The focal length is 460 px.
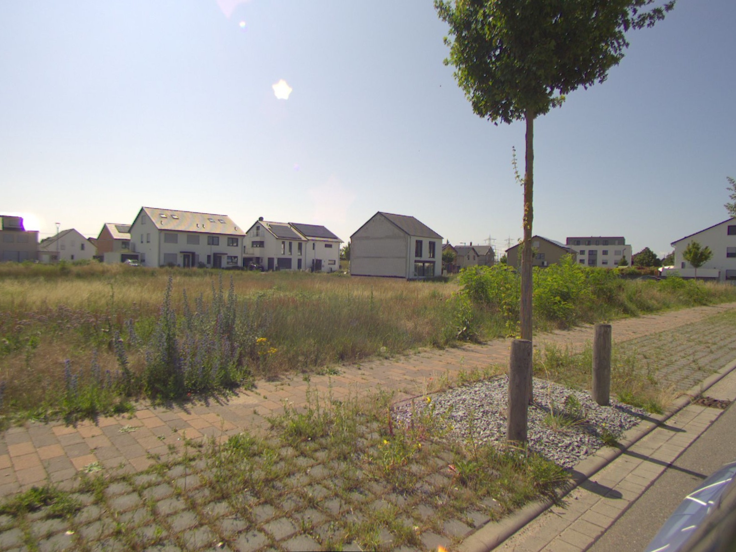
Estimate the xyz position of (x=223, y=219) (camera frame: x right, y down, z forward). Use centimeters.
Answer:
(-2434, -911, 7537)

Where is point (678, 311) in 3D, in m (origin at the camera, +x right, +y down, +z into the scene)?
(11.07, 1.20, 17.25)

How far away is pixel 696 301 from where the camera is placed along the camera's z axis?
72.5 feet

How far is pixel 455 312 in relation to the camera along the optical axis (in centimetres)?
1005

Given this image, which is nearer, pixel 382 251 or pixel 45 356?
pixel 45 356

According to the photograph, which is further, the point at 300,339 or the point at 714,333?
the point at 714,333

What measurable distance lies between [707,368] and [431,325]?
14.0 feet

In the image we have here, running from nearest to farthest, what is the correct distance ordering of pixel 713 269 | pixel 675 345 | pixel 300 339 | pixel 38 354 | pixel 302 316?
1. pixel 38 354
2. pixel 300 339
3. pixel 302 316
4. pixel 675 345
5. pixel 713 269

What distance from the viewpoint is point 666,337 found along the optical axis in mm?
10635

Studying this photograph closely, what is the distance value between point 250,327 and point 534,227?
12.0 feet

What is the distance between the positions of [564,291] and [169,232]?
62.3 meters

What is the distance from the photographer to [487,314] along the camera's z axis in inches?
418

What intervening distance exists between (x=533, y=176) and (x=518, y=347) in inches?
169

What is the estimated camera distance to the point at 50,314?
452 inches

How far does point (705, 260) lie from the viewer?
54.4m

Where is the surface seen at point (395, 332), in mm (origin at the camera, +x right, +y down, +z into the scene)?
(459, 936, 7926)

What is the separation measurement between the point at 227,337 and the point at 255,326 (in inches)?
39.7

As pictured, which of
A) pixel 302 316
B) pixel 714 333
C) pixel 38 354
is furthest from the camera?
pixel 714 333

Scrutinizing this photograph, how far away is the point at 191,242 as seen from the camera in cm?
6735

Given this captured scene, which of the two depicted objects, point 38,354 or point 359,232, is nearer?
point 38,354

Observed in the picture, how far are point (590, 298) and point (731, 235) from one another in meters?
62.5

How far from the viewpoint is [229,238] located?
72348 mm

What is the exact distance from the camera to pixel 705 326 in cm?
1326
